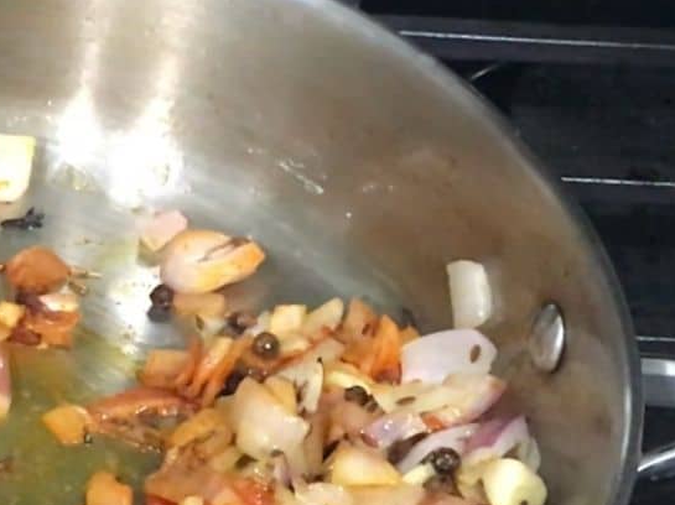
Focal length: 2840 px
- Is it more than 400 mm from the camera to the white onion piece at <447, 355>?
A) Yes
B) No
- A) Yes
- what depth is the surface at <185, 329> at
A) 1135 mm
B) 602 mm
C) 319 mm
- B) 602 mm
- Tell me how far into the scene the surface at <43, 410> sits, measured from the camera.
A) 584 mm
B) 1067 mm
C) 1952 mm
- A) 584 mm
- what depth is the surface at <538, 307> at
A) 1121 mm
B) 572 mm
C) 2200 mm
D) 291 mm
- B) 572 mm
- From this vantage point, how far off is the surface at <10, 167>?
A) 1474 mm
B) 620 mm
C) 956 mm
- B) 620 mm
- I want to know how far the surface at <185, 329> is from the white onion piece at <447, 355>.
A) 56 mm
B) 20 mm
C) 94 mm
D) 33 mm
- A) 56 mm
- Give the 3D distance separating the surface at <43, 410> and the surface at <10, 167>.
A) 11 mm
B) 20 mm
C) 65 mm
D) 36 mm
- C) 65 mm
